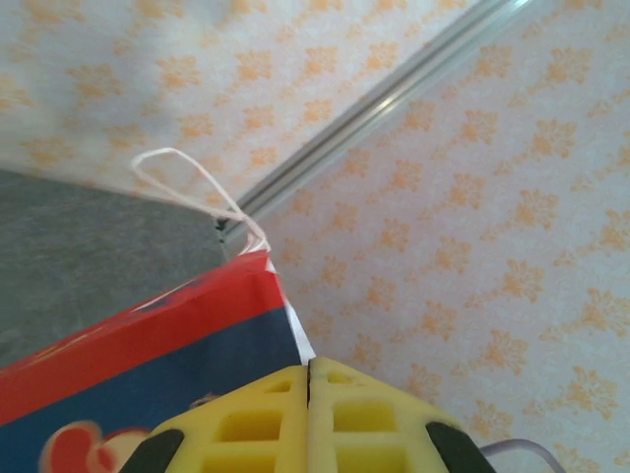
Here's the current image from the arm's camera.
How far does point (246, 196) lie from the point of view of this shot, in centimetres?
75.0 centimetres
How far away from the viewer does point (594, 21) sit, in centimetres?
48.0 centimetres
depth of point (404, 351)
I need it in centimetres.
57.0 centimetres
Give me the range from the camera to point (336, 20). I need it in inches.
18.9 inches
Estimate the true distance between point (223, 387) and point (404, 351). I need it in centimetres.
50.6 centimetres
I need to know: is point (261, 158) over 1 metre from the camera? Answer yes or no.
No
